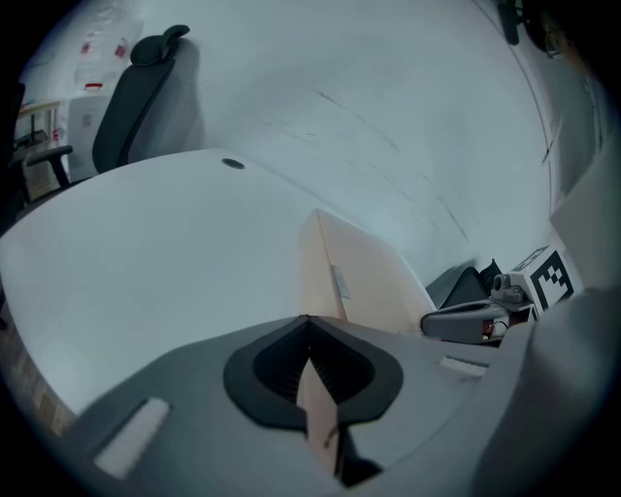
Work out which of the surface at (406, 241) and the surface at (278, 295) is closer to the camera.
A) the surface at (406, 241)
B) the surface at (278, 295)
B) the surface at (278, 295)
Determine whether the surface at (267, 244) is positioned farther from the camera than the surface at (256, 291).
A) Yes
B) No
A) Yes
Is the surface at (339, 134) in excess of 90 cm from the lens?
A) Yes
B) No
B) No
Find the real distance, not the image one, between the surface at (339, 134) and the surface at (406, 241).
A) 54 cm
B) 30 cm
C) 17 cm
A) 54 cm
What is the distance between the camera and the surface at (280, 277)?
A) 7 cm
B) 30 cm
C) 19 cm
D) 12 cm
C) 19 cm
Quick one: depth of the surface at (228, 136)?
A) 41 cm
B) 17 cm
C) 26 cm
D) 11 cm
A) 41 cm
